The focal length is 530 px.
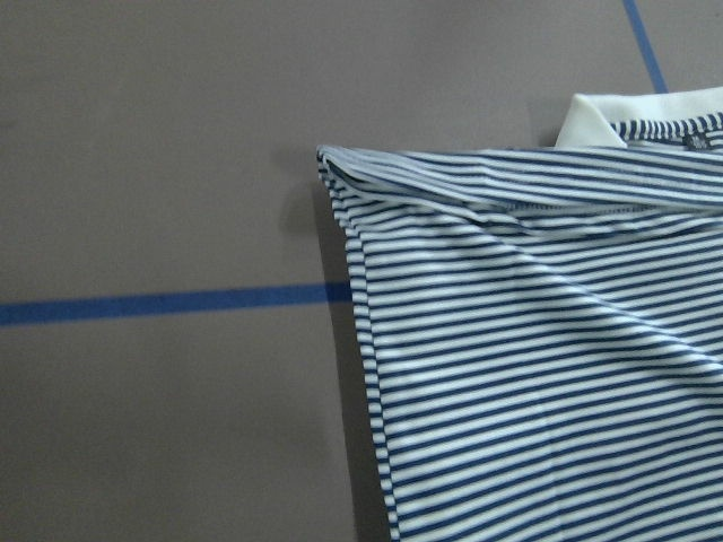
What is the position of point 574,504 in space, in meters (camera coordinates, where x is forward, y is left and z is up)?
(0.243, -0.098, -0.107)

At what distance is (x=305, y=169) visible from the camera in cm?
26.7

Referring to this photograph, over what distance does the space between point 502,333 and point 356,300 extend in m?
0.073

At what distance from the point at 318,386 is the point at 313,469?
0.035 m

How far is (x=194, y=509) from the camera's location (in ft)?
0.693

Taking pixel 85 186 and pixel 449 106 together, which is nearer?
pixel 85 186

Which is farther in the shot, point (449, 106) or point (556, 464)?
point (449, 106)

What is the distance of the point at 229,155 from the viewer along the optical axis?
10.29 inches

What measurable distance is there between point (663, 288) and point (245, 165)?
0.758ft

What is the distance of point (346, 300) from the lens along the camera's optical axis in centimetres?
25.0

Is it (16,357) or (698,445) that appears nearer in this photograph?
(16,357)

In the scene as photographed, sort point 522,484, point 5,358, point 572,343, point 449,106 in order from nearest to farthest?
point 5,358
point 522,484
point 572,343
point 449,106

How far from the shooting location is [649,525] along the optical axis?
249mm

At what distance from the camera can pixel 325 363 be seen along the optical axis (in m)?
0.239

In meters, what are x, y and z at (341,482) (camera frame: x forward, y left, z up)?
(0.225, 0.009, -0.089)

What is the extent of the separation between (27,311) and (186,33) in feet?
0.530

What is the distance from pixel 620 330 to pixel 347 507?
0.523 feet

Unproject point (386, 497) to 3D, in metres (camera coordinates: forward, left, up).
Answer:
(0.220, -0.010, -0.093)

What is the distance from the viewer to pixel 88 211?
9.40 inches

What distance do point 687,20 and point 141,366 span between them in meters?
0.408

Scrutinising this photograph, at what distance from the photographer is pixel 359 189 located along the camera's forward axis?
0.836 feet

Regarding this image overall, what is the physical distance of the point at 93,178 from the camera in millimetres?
244

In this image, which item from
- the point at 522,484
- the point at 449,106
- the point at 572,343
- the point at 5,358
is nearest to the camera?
the point at 5,358
